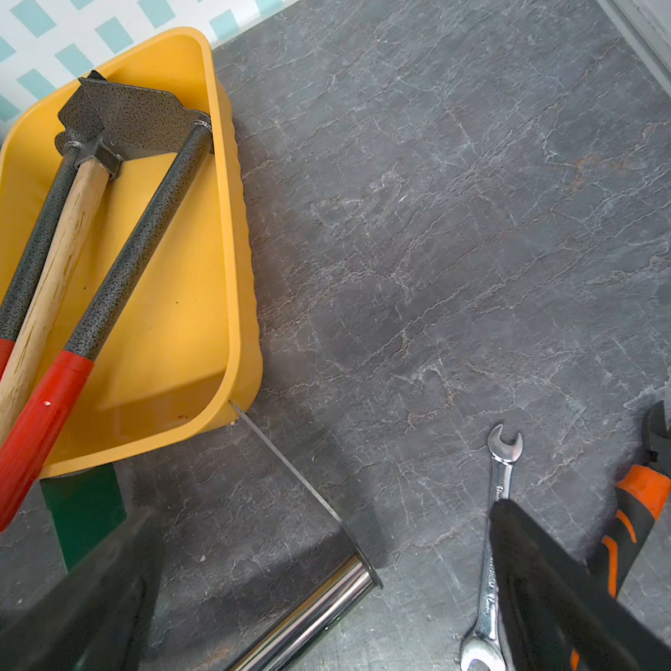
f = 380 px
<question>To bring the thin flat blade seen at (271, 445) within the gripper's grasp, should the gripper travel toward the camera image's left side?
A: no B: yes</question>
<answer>B</answer>
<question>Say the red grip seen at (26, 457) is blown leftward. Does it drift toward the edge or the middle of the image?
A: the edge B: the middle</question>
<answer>A</answer>
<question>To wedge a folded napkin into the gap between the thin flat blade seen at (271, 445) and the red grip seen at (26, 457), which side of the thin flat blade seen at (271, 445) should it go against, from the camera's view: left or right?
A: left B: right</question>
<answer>A</answer>
